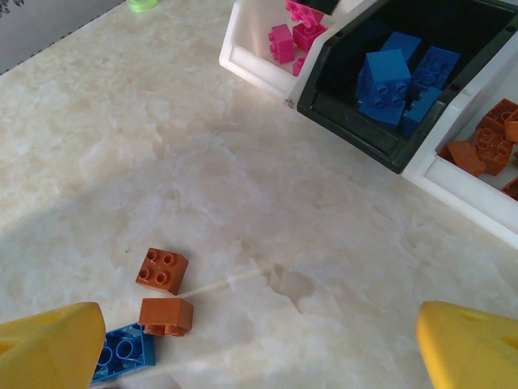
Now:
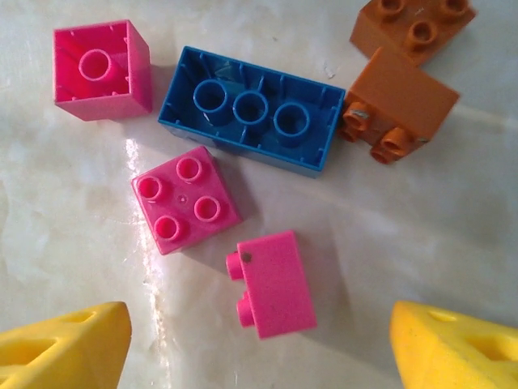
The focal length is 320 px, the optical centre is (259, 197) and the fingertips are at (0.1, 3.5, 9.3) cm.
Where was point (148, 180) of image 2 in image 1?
out of view
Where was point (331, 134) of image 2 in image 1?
[143, 344]
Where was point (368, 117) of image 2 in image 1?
[153, 328]
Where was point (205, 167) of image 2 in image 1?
out of view
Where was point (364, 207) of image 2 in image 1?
[187, 362]
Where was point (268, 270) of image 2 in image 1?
out of view
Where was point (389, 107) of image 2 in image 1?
[157, 320]
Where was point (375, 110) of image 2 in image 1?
[153, 325]
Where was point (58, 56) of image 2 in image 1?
out of view
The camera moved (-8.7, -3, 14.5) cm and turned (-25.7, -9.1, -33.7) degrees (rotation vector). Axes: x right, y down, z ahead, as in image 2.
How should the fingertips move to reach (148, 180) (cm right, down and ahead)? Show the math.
Match in image 1: out of view, so can't triangulate
Depth ≈ 11.7 cm
Right of the camera = (x - centre x) × depth / focal length = (148 - 259) × 11.7 / 320 = -4.1 cm
Down from the camera = (y - centre y) × depth / focal length = (180 - 197) × 11.7 / 320 = -0.6 cm
From the fingertips = (right, down, depth) - fingertips = (-4.1, -0.6, 11.7) - (0.1, 3.5, 9.3) = (-4.2, -4.1, 2.4) cm
Between the fingers? no
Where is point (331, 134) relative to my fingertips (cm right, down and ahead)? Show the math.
Match in image 1: (143, 344)
Lens distortion: small
With the camera's turn undone = (143, 344) rotated by (25.7, 9.1, 33.7) degrees = (184, 131)
Disparity in x = 184 - 331 = -147 px
Pixels from centre = 184 - 259 = -75 px
Depth = (focal length × move right - pixels from centre × move ahead) / disparity = (320 × (-8.7) - (-75) × 14.5) / (-147) = (-2784 - (-1087.5)) / (-147) = -1696.5 / (-147) = 11.5 cm
Right of the camera = (x - centre x) × depth / focal length = (331 - 259) × 11.5 / 320 = 2.6 cm
Down from the camera = (y - centre y) × depth / focal length = (134 - 197) × 11.5 / 320 = -2.3 cm
From the fingertips = (right, down, depth) - fingertips = (2.6, -2.3, 11.5) - (0.1, 3.5, 9.3) = (2.5, -5.8, 2.2) cm
Between the fingers? no
